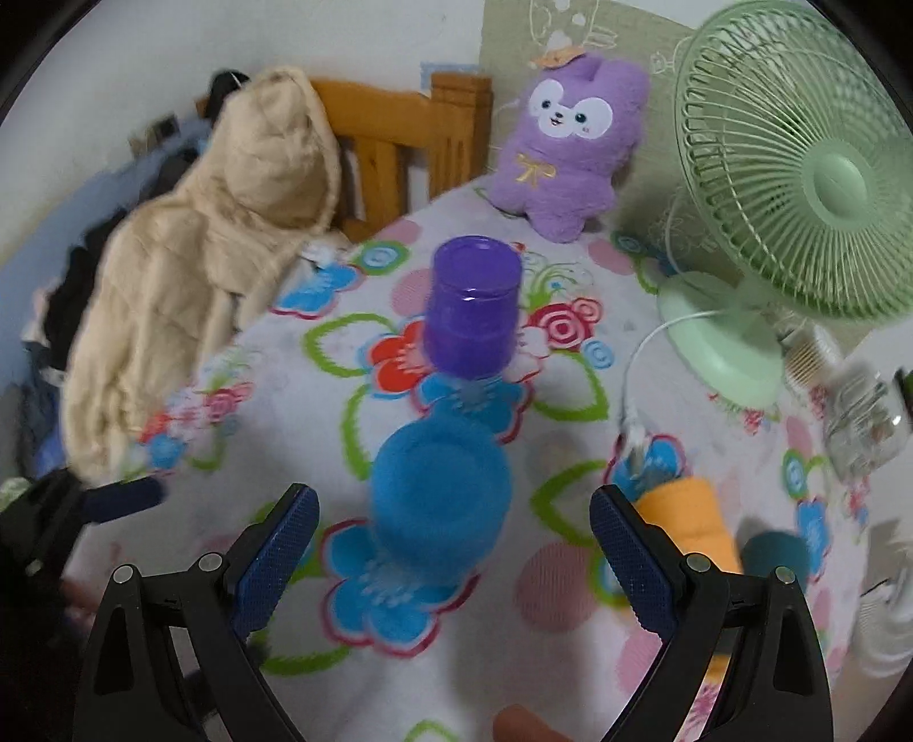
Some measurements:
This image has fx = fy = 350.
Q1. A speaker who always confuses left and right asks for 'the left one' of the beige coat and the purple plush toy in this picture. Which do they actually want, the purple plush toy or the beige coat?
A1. the purple plush toy

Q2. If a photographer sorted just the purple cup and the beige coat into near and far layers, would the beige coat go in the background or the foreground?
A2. the background

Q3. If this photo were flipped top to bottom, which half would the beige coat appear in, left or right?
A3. left

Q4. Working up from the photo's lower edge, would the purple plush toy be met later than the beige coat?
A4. yes

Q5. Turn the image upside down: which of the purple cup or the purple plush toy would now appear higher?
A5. the purple cup

